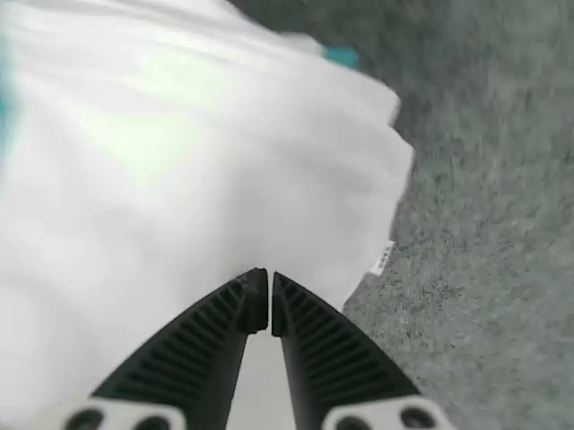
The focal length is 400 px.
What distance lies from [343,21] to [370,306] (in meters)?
0.14

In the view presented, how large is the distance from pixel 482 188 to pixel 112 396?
7.89 inches

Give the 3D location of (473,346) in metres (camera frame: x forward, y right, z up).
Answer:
(0.230, 0.101, -0.074)

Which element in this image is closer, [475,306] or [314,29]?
[314,29]

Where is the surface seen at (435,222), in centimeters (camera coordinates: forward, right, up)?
(21.6, 7.4, -0.4)

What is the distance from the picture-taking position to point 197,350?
0.10m

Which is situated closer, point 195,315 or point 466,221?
point 195,315

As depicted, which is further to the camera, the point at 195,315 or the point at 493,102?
the point at 493,102

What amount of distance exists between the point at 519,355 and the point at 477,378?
29 mm

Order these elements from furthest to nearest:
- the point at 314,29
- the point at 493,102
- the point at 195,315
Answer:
the point at 493,102 → the point at 314,29 → the point at 195,315

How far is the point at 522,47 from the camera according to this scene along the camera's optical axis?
211mm

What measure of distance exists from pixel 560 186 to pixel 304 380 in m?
0.21

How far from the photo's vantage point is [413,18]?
0.654 ft

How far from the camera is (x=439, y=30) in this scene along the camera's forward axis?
0.20 meters

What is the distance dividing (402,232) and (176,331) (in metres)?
0.14

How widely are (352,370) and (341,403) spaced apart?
10 millimetres

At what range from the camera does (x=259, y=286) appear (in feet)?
0.41

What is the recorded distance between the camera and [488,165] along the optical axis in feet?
0.71

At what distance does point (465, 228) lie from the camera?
21.9cm

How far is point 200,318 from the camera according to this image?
0.11 meters

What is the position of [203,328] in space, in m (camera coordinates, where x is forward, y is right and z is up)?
(0.102, -0.023, -0.029)

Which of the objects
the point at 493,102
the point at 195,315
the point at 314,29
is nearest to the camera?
the point at 195,315

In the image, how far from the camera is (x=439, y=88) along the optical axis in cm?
20.6
